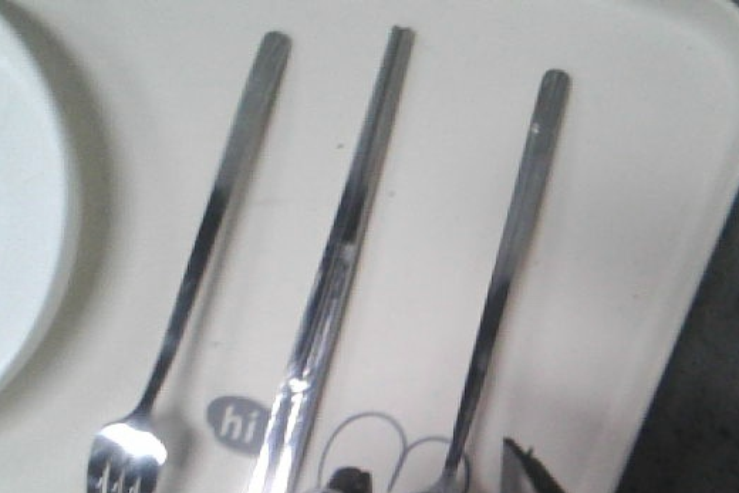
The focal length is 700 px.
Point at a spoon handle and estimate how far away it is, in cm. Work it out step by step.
Pixel: (554, 84)
Edges: (461, 458), (559, 69)
Size in the image = √((559 − 461)² + (458 − 69)²) = 401 px
Real size ≈ 13.0 cm
Distance = focal length × real size / size in the image = 700 × 13.0 / 401 = 22.7 cm
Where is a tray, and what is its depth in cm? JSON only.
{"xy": [672, 77], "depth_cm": 22.5}
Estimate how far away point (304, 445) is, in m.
0.23
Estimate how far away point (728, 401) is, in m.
0.21
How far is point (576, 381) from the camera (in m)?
0.22
